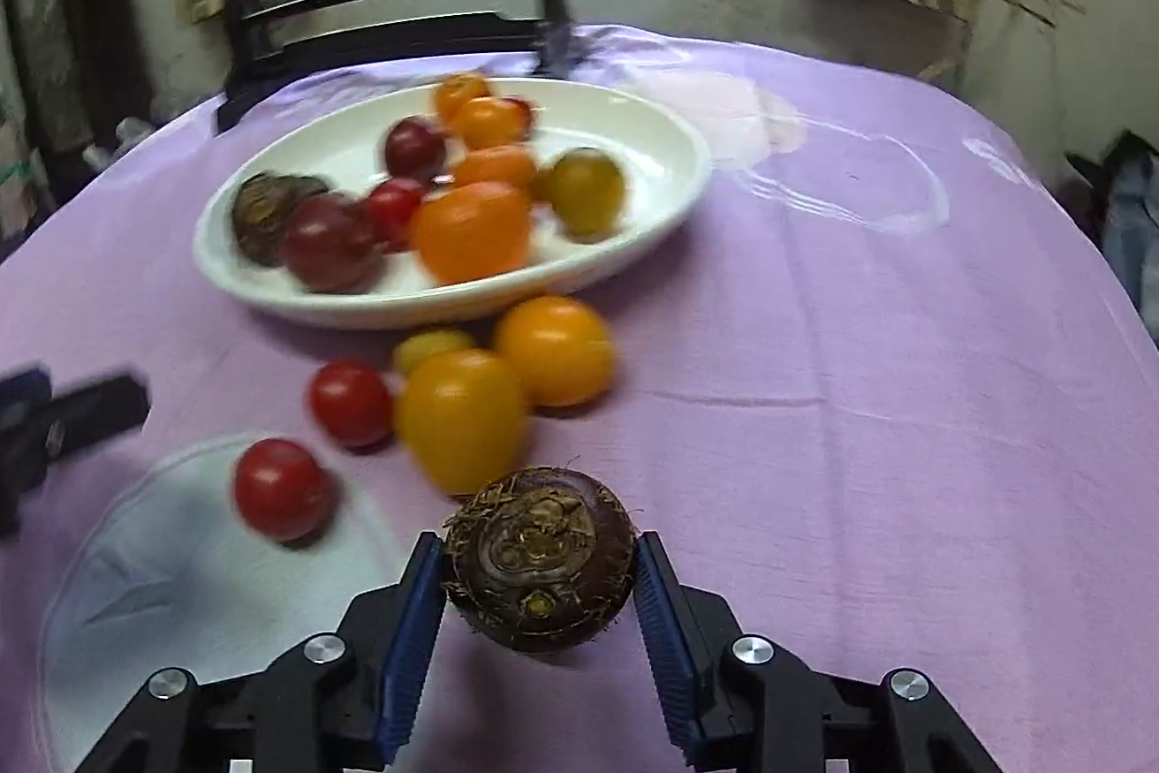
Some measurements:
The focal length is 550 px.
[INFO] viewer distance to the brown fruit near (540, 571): 10 cm
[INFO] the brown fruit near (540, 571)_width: 4 cm
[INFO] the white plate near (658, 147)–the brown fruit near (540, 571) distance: 24 cm
